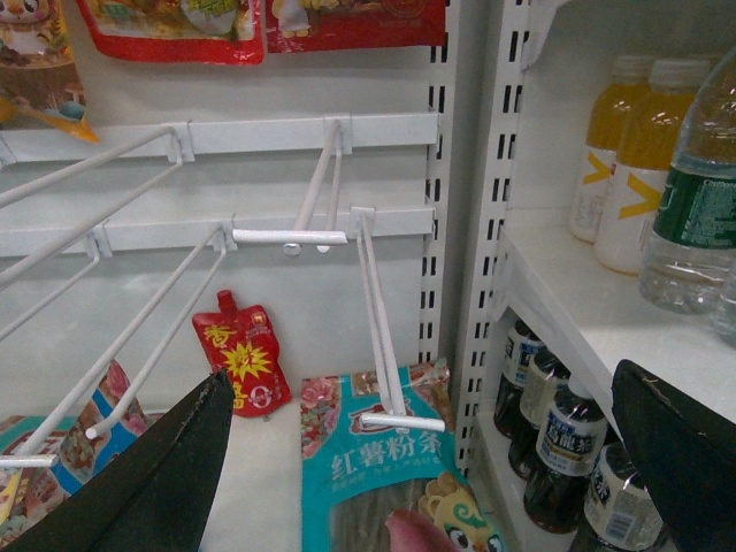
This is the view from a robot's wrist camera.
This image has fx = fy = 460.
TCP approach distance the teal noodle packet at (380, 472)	24.7 cm.
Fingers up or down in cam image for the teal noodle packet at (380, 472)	Down.
